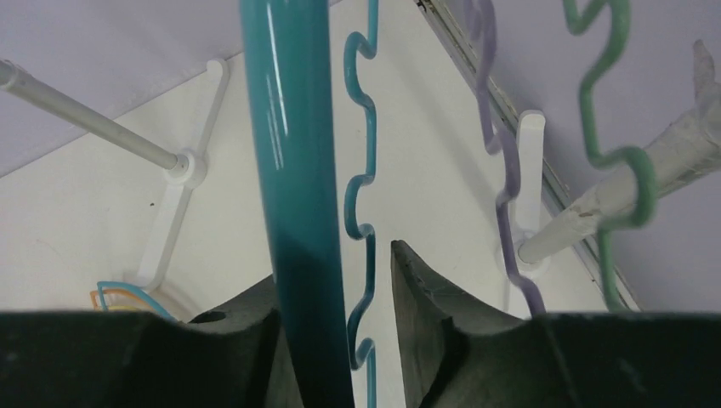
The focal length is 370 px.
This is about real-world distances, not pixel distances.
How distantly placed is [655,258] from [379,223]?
305 mm

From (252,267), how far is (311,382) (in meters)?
0.450

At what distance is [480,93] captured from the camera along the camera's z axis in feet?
1.687

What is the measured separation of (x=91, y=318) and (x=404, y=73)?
0.556 metres

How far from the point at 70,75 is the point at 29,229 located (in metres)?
0.268

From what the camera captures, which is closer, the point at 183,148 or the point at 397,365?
the point at 397,365

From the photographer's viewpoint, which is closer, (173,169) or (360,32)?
(173,169)

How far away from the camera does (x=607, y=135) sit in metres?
0.372

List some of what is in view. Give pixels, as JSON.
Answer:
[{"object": "glossy teal hanger", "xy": [293, 170]}]

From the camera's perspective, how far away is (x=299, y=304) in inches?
2.92

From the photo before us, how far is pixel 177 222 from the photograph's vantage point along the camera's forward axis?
53.9 cm

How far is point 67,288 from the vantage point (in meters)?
0.554

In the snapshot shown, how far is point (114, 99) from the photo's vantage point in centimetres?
59.2

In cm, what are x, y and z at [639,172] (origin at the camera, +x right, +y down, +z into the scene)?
(12.2, -1.4, 15.8)

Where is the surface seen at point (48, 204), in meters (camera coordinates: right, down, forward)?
(-0.514, -0.002, 0.602)

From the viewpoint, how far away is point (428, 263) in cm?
46.7

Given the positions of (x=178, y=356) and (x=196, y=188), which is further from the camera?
(x=196, y=188)

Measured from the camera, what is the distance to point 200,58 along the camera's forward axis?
590mm
